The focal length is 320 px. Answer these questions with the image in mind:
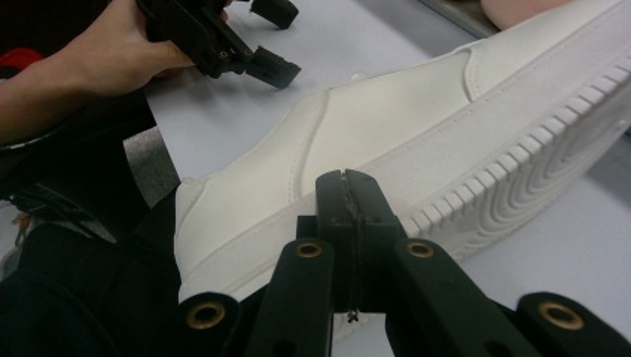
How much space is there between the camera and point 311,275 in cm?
6.3

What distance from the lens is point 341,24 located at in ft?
1.026

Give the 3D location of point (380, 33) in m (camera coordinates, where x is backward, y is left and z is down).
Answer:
(-0.299, -0.061, -0.134)

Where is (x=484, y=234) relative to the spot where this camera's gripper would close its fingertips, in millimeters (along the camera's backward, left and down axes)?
(-57, -80, 23)

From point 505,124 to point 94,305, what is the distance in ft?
1.029

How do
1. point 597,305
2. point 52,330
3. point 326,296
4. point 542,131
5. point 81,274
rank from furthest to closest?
point 81,274, point 52,330, point 597,305, point 542,131, point 326,296

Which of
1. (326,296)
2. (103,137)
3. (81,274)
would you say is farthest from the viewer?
(103,137)

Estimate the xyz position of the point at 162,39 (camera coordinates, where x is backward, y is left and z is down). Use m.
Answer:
(-0.249, 0.118, -0.107)

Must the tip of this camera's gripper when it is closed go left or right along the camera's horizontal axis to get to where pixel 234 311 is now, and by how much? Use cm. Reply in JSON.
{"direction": "left", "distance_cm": 2.3}

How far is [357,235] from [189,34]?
0.210 metres

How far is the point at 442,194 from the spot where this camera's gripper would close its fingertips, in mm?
39

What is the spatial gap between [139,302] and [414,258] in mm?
271

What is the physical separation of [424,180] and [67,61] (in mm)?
281

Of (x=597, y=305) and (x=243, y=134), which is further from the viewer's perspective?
(x=243, y=134)

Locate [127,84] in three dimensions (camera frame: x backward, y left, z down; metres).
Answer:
(-0.253, 0.148, -0.074)

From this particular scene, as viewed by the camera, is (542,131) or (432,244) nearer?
(432,244)

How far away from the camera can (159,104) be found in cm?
28.8

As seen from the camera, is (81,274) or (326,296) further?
(81,274)

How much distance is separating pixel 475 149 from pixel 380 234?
7.6 centimetres

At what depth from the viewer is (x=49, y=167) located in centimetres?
32.9

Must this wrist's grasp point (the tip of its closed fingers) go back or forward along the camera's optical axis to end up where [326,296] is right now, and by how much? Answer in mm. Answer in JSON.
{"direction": "back", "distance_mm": 55}

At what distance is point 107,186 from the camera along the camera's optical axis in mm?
406

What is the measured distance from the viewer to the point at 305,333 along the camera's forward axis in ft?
0.163

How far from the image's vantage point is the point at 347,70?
28.0cm

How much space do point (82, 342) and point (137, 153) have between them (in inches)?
41.25

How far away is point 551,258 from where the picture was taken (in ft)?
0.606

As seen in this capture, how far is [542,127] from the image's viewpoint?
0.409 feet
